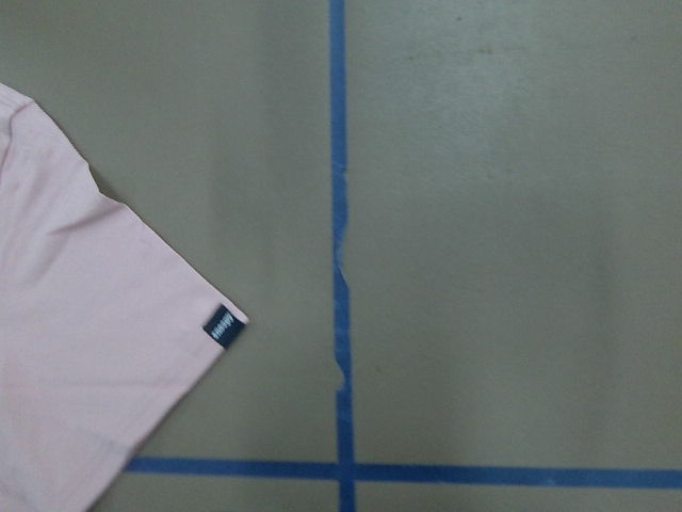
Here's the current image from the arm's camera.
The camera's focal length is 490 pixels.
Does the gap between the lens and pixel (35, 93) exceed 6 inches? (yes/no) yes
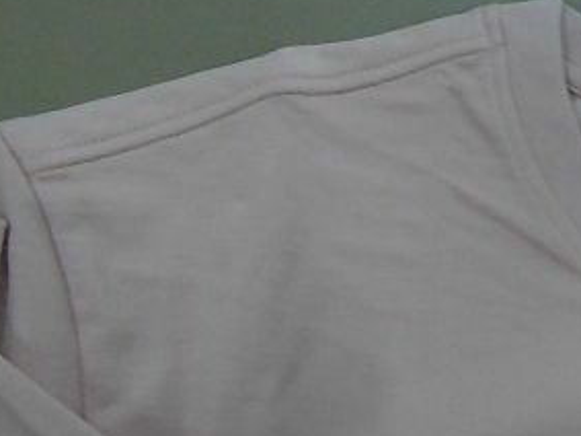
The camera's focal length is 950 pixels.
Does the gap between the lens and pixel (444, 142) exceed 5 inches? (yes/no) yes
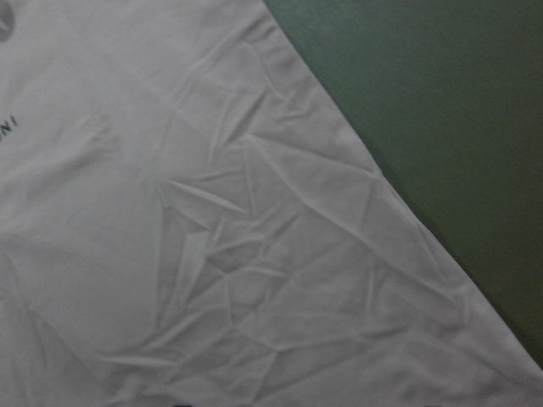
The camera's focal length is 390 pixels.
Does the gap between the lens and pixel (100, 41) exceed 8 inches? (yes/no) yes
